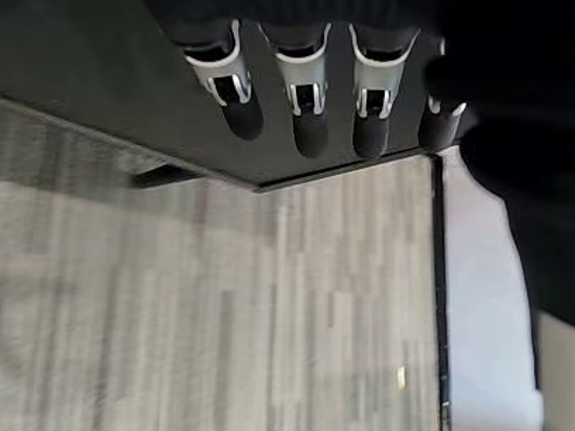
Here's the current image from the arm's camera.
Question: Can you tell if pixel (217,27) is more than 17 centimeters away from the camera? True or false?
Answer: False

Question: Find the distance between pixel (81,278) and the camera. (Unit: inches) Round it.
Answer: ~24 inches

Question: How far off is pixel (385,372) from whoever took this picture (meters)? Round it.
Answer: ~1.07 meters

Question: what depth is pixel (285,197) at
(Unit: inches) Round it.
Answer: ~35 inches

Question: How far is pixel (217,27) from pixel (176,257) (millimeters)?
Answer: ~646 millimeters

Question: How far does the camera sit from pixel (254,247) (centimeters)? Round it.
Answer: ~83 centimeters

